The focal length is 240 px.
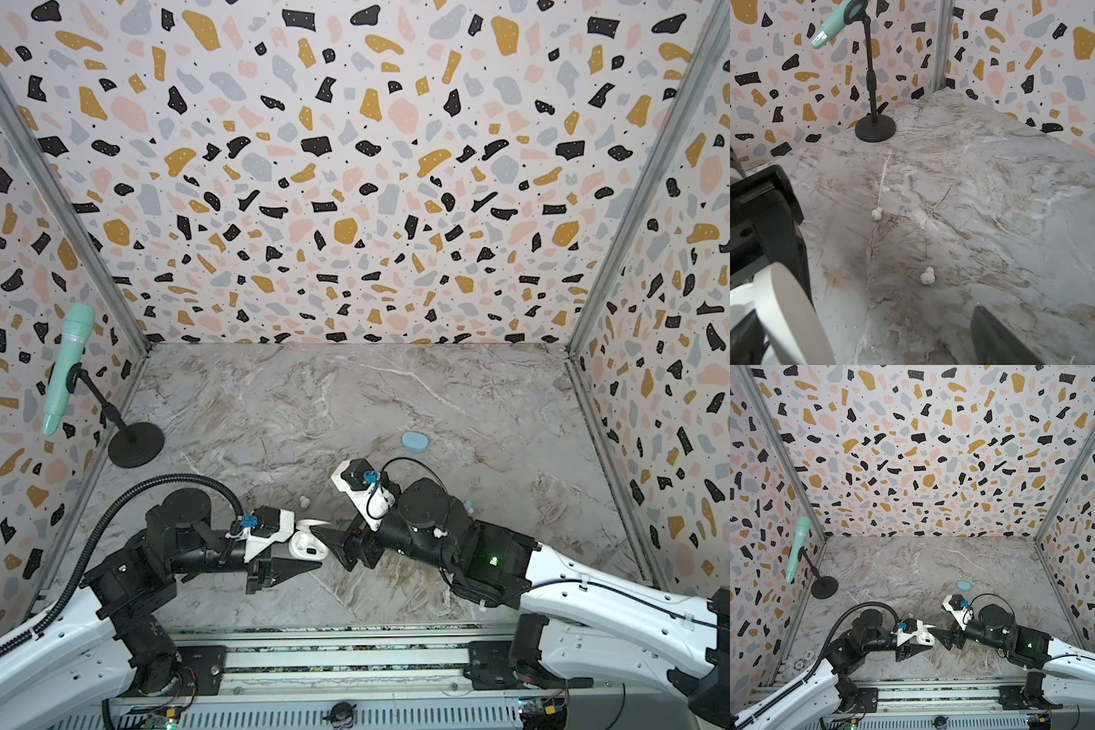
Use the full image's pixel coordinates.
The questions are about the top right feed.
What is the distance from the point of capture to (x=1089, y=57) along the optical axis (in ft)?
1.817

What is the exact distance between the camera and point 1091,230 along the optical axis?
1.498 feet

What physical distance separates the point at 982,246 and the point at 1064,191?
0.213m

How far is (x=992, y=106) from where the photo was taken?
75.9 centimetres

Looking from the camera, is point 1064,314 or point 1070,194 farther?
point 1070,194

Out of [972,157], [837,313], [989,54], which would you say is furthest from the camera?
[989,54]

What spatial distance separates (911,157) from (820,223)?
0.852 ft

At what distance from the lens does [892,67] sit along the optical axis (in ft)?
2.366

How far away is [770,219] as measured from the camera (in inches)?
4.80

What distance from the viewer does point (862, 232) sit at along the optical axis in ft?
1.395

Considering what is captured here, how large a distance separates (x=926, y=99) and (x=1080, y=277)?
56.8cm

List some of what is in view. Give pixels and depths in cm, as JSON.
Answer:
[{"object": "white earbuds", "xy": [926, 275], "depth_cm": 36.5}, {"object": "microphone stand", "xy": [874, 127], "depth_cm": 63.4}]

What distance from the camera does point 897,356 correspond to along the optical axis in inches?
11.85

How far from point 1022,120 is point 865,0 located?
493 millimetres

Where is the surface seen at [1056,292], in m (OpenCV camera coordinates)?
(0.199, 0.147, 0.378)

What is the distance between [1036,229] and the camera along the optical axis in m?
0.453

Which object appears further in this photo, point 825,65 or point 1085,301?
point 825,65

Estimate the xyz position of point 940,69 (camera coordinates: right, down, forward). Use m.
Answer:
(0.087, -0.351, 0.822)
